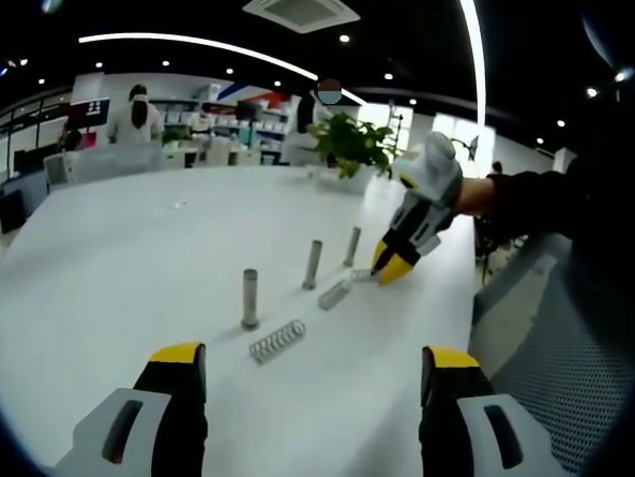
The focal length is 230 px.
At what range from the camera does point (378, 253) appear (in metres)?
0.315

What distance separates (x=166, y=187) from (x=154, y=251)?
48.4cm

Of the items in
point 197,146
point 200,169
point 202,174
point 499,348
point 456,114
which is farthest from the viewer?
point 456,114

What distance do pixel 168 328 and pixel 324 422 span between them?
15.3cm

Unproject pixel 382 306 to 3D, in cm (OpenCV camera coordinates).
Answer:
(7.8, 8.0, 25.3)

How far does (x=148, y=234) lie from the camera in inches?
12.30

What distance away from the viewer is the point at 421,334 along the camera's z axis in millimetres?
212

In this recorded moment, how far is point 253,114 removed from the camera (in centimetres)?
303.4

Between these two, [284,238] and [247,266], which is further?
[284,238]

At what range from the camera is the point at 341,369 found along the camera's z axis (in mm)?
164

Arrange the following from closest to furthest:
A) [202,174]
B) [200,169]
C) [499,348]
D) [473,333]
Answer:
[499,348], [473,333], [202,174], [200,169]

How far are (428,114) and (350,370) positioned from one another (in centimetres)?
508.7

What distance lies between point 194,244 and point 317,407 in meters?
0.286

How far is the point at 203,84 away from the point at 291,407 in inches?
183.43

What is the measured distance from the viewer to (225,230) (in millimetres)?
380

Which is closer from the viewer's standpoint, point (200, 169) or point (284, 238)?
point (284, 238)

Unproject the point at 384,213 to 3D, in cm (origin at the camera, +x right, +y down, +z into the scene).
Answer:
(21.4, -7.9, 69.4)

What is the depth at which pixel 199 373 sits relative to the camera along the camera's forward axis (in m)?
0.073

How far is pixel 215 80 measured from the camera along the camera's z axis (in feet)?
10.427

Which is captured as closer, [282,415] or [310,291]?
[282,415]

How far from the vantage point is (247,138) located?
3.727 meters

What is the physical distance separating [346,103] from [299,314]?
5.592 metres

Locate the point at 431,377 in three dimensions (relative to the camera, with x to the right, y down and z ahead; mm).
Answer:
(48, 59, 74)
